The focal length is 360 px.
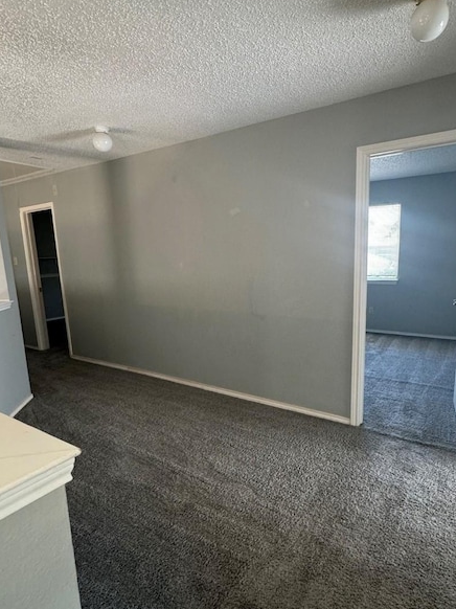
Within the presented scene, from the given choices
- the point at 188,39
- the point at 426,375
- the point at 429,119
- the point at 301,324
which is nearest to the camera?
the point at 188,39

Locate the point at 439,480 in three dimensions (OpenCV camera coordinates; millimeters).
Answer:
(1279, 1062, 2081)

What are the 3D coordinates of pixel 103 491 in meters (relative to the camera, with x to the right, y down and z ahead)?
(-0.75, 1.13, 2.21)

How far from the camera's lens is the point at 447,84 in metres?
2.21

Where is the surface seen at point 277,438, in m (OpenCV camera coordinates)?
(0.38, 1.01, 2.68)

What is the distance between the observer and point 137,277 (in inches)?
163

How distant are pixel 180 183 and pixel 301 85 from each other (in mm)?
1569

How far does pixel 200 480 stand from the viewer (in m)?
2.25

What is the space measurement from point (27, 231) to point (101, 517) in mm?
4347

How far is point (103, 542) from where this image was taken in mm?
1817

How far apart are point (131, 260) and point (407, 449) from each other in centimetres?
325

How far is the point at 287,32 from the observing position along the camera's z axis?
177 cm

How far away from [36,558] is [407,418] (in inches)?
111

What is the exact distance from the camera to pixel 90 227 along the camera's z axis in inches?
175

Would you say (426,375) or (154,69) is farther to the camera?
(426,375)

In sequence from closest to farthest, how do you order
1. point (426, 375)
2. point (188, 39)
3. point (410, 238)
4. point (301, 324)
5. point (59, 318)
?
point (188, 39) → point (301, 324) → point (426, 375) → point (410, 238) → point (59, 318)

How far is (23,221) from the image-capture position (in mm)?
5148

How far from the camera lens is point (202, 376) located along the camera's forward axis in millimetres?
3776

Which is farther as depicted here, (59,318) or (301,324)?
(59,318)

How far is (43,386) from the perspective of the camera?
402cm

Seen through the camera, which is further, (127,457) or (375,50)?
(127,457)

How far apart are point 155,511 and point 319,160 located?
259cm

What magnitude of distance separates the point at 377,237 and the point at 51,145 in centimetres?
443
